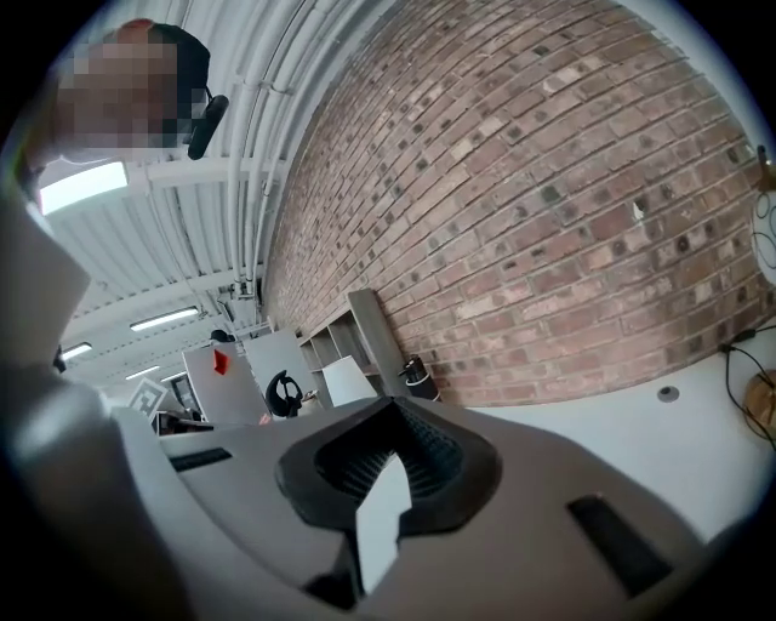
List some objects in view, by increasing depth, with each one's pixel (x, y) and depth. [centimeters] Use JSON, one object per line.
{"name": "black cylindrical container", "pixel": [420, 383], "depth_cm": 58.7}
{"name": "grey wooden shelf", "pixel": [361, 332], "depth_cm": 68.3}
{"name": "white panel", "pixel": [270, 354], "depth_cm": 146.1}

